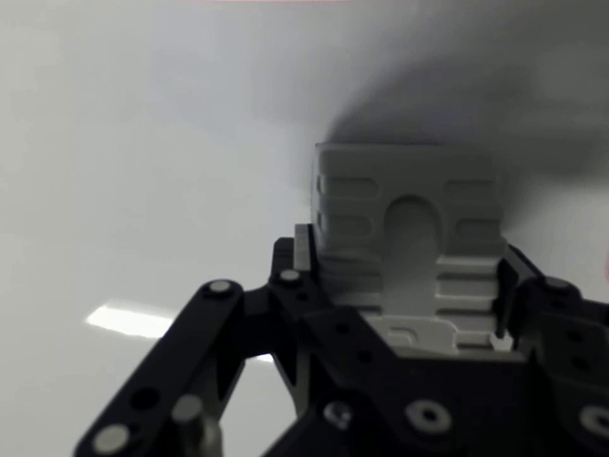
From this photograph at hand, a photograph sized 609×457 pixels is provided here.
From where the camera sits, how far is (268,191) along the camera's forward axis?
0.671ft

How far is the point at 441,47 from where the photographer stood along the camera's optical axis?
0.173 metres

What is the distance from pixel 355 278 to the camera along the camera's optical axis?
15.4 centimetres

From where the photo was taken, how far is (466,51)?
173mm

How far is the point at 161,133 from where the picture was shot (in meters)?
0.194

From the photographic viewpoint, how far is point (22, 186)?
20.9cm

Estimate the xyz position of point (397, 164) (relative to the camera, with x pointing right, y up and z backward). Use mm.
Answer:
(31, 22, -158)

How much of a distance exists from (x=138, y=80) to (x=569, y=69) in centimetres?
16.5

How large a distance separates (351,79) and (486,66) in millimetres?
50

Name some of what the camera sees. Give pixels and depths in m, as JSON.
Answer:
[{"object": "eraser", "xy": [413, 223], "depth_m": 0.156}]

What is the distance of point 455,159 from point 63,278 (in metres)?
0.197

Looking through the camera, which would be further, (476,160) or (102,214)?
(102,214)

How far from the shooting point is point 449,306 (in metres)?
0.156

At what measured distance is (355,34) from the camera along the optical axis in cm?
17.2

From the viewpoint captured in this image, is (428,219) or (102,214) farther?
(102,214)

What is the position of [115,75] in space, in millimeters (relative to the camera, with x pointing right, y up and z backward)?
(-76, 61, -183)

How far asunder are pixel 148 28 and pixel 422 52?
0.340 ft
